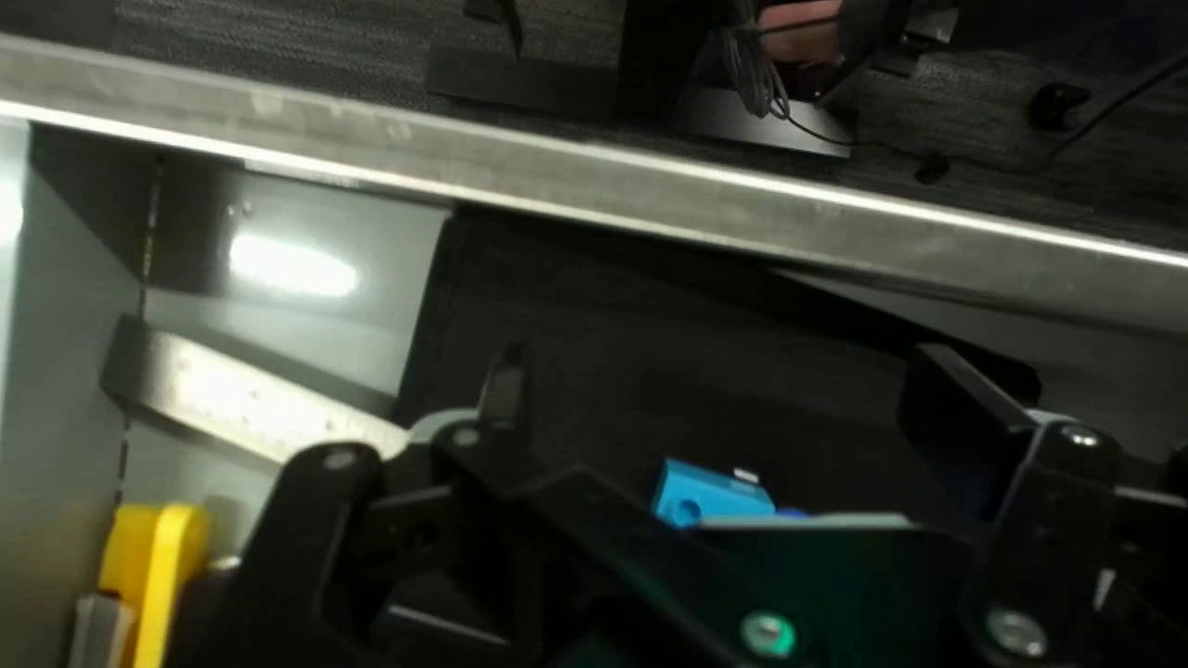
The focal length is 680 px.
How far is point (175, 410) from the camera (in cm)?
23.0
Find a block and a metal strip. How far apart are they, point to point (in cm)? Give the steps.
Block: at (709, 493), depth ≈ 21.9 cm
Metal strip: at (250, 393), depth ≈ 22.8 cm
Difference in the image plane ≈ 15.5 cm
Depth difference = 22.8 - 21.9 = 0.9 cm
Straight-line distance = sqrt(difference in the image plane^2 + depth difference^2) = sqrt(15.5^2 + 0.9^2) = 15.5 cm
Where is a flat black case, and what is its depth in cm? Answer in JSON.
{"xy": [650, 316], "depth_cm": 22.5}
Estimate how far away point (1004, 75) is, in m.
1.110
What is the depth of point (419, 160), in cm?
18.6
